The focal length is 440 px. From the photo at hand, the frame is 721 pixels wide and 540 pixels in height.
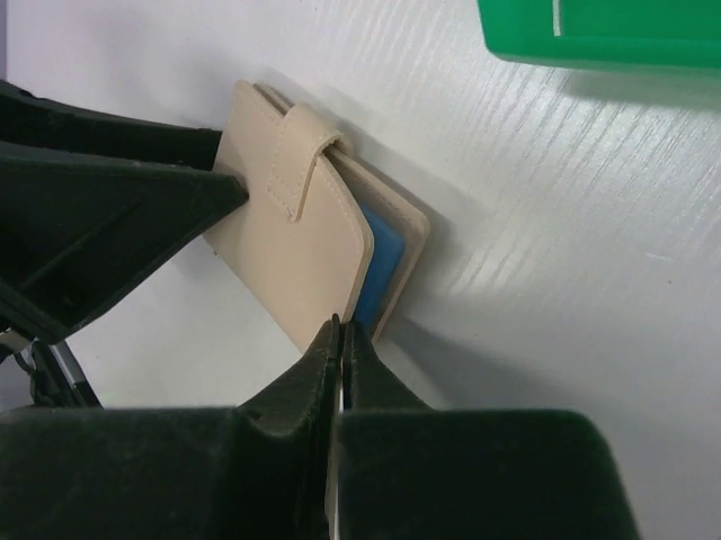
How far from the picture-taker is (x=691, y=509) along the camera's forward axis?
0.106m

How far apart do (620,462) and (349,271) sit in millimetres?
90

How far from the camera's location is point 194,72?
0.719 ft

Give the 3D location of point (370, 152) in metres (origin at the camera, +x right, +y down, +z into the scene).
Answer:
(0.002, -0.042, 0.155)

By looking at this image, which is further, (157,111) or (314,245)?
(157,111)

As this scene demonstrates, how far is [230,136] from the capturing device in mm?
176

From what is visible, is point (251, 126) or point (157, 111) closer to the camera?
point (251, 126)

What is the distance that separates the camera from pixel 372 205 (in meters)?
0.145

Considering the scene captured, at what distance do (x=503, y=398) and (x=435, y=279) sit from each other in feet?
0.138

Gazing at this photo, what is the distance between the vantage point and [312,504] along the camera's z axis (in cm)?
6.2

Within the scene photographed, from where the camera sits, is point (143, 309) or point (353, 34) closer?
point (353, 34)

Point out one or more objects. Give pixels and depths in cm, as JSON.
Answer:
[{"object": "green bin", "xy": [597, 34], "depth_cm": 8.0}]

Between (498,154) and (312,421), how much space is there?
9.2 centimetres

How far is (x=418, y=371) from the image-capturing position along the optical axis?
0.153m

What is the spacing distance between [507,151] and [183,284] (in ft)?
0.645

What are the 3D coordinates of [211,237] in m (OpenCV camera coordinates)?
(-0.069, -0.016, 0.200)

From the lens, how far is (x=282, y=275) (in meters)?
0.166

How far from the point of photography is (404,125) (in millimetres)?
144
